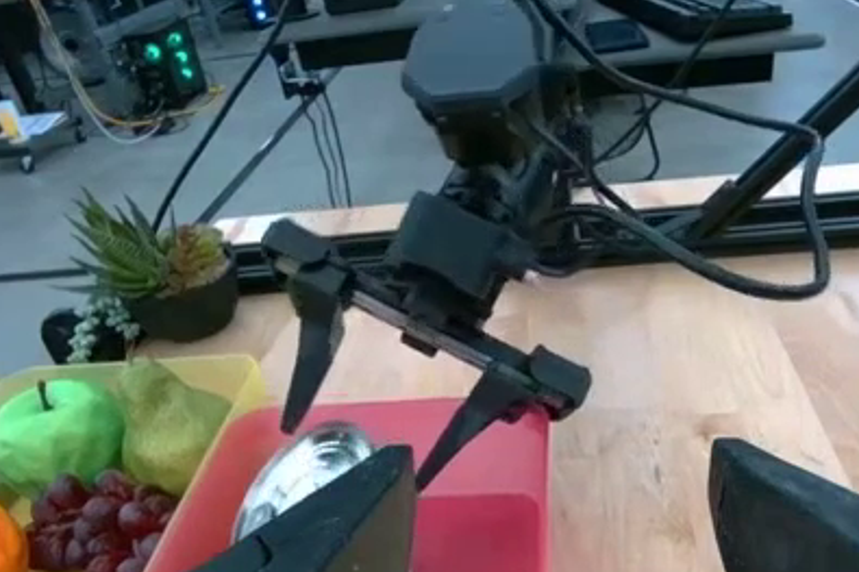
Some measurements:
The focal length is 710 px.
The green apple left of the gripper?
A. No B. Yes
B. Yes
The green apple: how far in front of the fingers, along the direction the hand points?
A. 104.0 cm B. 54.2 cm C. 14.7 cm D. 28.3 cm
D. 28.3 cm
